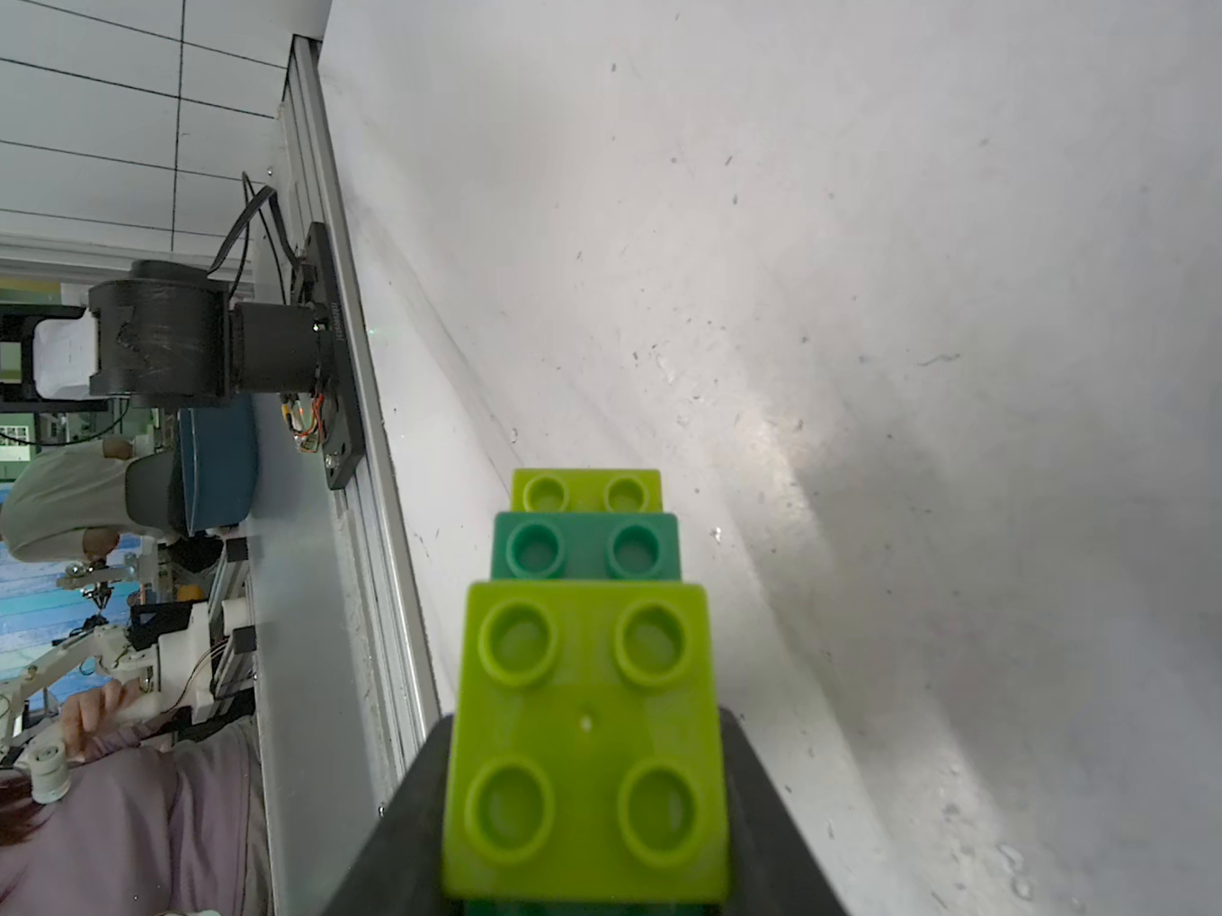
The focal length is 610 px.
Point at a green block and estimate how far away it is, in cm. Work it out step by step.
Location: (583, 813)
Opposite edges: (453, 739), (720, 744)
Size in the image = sqrt((720 - 453)**2 + (744 - 739)**2) = 267 px
Real size ~ 3.4 cm
Distance = focal length * real size / size in the image = 610 * 3.4 / 267 = 7.8 cm
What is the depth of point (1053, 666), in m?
0.11
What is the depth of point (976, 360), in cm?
11.5
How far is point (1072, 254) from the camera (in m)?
0.10
